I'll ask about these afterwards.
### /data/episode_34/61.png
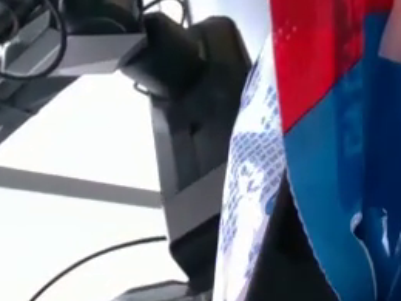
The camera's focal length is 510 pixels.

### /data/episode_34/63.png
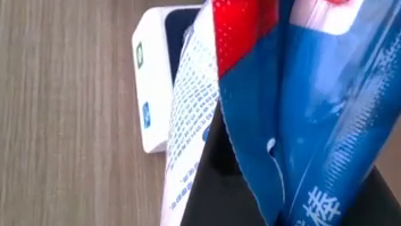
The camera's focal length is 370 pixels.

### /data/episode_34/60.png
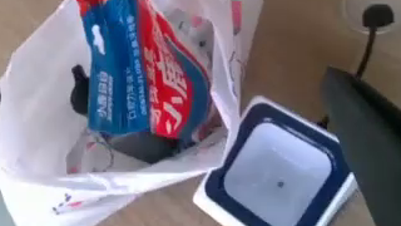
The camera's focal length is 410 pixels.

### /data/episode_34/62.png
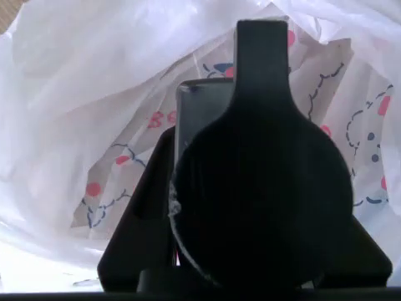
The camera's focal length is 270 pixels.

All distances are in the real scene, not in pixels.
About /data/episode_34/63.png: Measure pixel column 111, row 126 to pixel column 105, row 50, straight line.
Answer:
2.3 in
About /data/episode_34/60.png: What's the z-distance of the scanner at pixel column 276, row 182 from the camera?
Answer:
13.8 in
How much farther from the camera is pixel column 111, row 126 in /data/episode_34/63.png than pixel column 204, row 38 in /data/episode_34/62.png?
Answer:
1.5 in
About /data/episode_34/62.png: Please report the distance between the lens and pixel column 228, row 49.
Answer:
9.5 in
